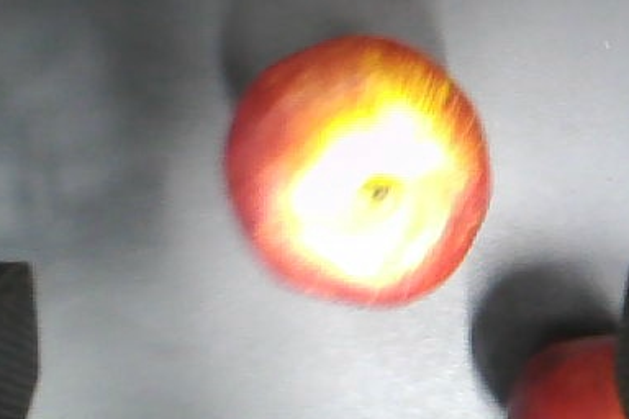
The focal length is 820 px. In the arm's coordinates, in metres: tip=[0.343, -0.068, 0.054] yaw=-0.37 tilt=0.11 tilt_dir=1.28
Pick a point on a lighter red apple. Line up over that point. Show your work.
Lighter red apple: at (357, 172)
Going straight down, the gripper lands at: (326, 174)
Error right in the picture ≈ 0.006 m
Error up in the picture ≈ 0.000 m
Picture right, in the arm's axes = (cos(yaw), sin(yaw)) = (cos(-0.37), sin(-0.37)) = (0.932, -0.362)
Picture up, in the arm's axes = (-sin(yaw), cos(yaw)) = (0.362, 0.932)
Move = error right · picture right + error up · picture up = 0.006 · (0.932, -0.362) + 0.000 · (0.362, 0.932) = (0.006, -0.002) m
Goal = tip + move = (0.343, -0.068) + (0.006, -0.002) = (0.349, -0.070) m
Distance to move = √(0.006² + (-0.002)²) = 0.006 m
Lined up before the move (within 0.02 m)? 0.006 < 0.02, so yes
